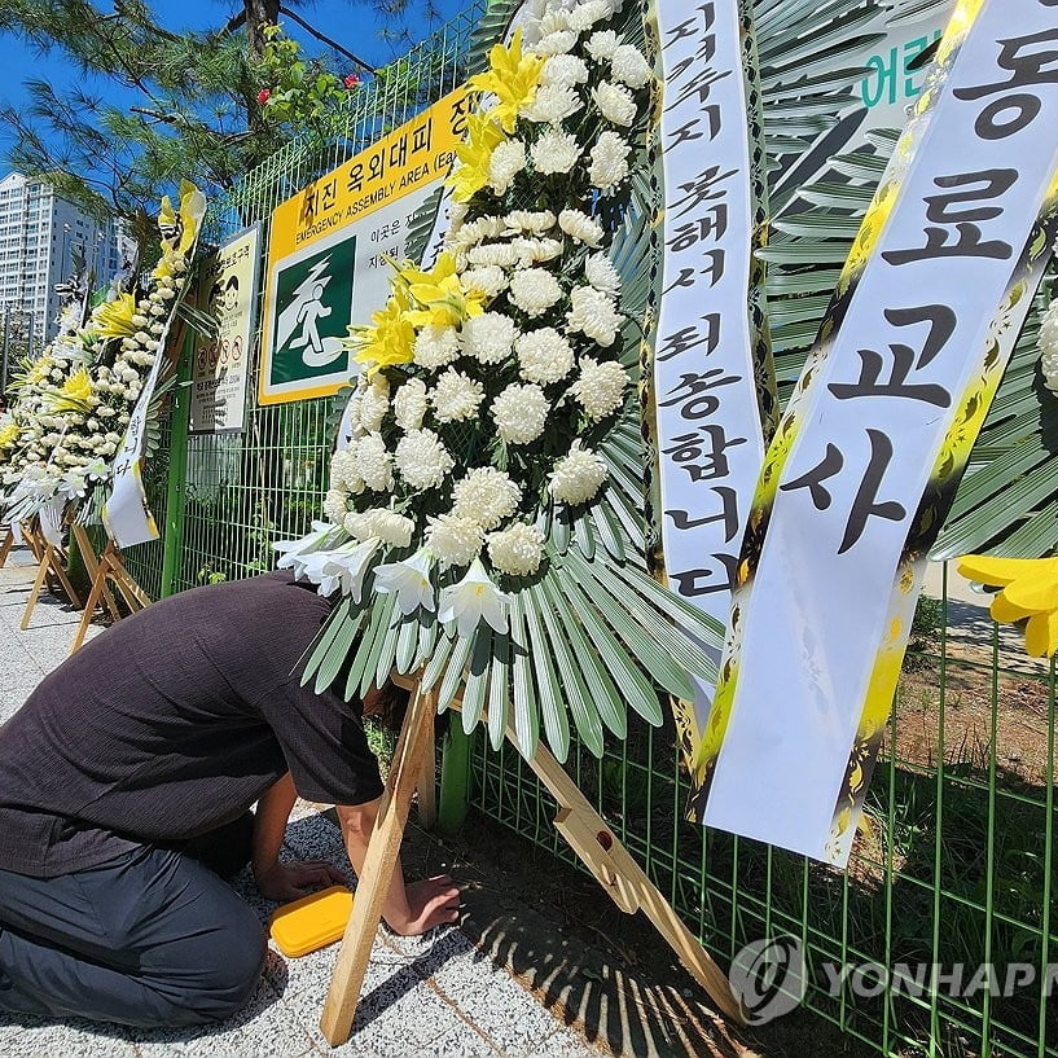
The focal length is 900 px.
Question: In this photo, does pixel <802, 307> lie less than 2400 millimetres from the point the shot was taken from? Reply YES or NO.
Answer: YES

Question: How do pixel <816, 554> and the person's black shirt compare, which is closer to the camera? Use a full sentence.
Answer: Out of pixel <816, 554> and the person's black shirt, closest to the camera is pixel <816, 554>.

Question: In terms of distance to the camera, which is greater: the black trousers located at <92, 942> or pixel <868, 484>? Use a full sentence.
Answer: For the black trousers located at <92, 942> versus pixel <868, 484>, the deeper object is the black trousers located at <92, 942>.

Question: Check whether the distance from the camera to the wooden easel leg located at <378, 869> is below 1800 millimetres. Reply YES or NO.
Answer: YES

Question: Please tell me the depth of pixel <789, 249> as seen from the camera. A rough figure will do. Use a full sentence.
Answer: The distance between the lens and pixel <789, 249> is 1006 millimetres.

